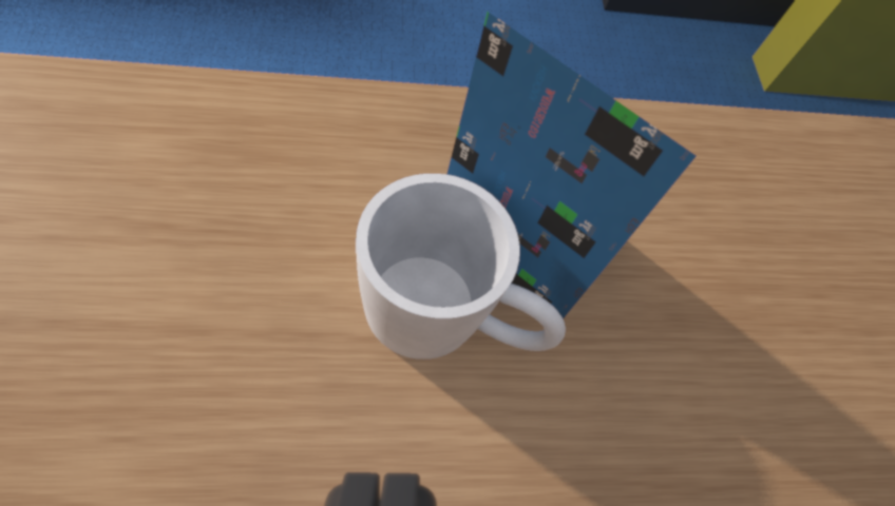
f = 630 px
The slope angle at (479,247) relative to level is 86°.
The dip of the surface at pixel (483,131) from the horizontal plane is 90°.
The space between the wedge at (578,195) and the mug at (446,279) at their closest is 0.007 m.
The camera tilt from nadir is 29°.
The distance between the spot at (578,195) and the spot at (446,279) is 0.110 m.
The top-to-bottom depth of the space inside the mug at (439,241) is 0.070 m.
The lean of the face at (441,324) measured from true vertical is 2°.
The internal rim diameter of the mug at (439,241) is 0.066 m.
